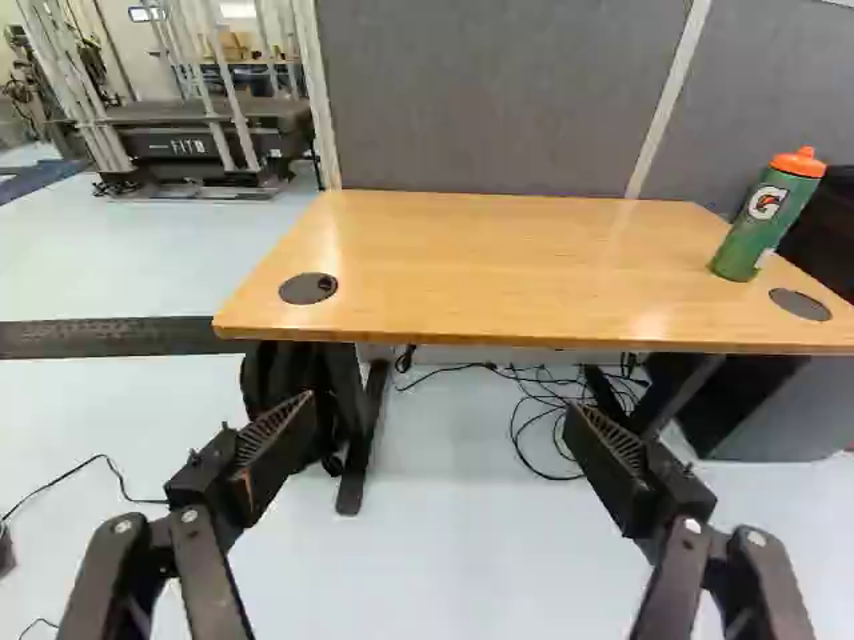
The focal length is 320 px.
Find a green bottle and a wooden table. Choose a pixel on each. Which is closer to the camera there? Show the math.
Green bottle: pixel (765, 226), depth ≈ 50.0 cm
Wooden table: pixel (507, 267), depth ≈ 58.6 cm
Comparison: 50.0 < 58.6
Closer: green bottle
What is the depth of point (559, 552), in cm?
85.1
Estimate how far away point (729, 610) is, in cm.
9.7
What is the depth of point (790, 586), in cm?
8.4
